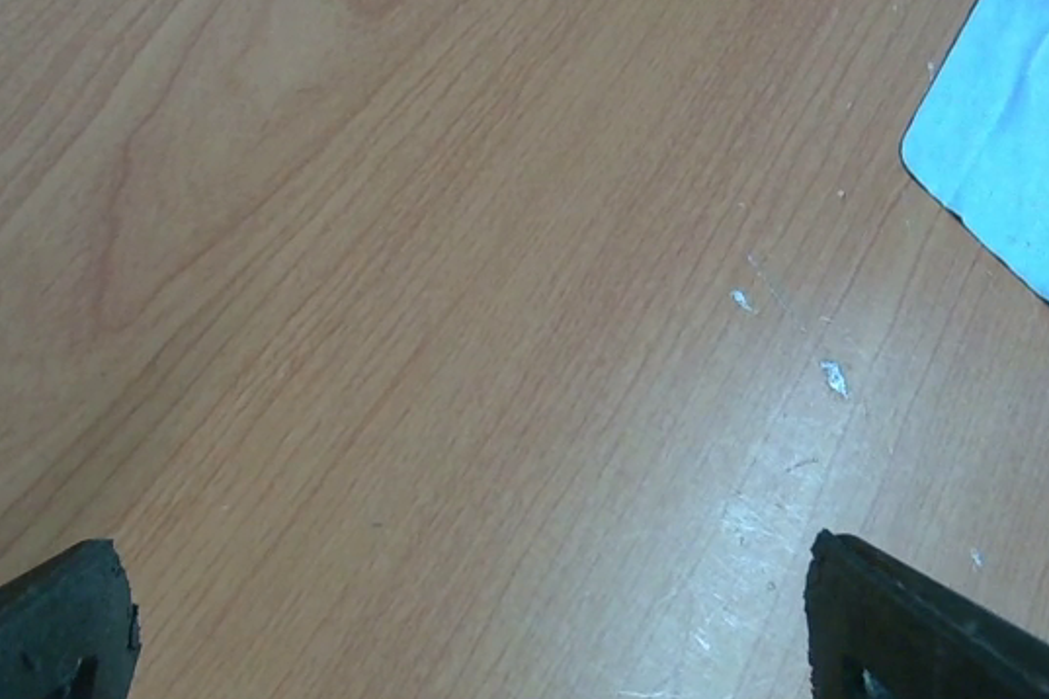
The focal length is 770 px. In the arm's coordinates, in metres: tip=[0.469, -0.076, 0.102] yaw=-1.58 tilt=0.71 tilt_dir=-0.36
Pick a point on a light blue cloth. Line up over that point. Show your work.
Light blue cloth: at (997, 135)
Where the gripper would land: (357, 539)
Error right in the picture ≈ 0.223 m
Error up in the picture ≈ 0.133 m
Picture right, in the arm's axes = (cos(yaw), sin(yaw)) = (cos(-1.58), sin(-1.58)) = (-0.009, -1.000)
Picture up, in the arm's axes = (-sin(yaw), cos(yaw)) = (1.000, -0.009)
Move = error right × picture right + error up × picture up = 0.223 × (-0.009, -1.000) + 0.133 × (1.000, -0.009) = (0.131, -0.224) m
Target = tip + move = (0.469, -0.076) + (0.131, -0.224) = (0.600, -0.300) m
Length of the move = √(0.131² + (-0.224)²) = 0.259 m
Lined up to begin with (within 0.02 m)? 0.259 ≥ 0.02, so no
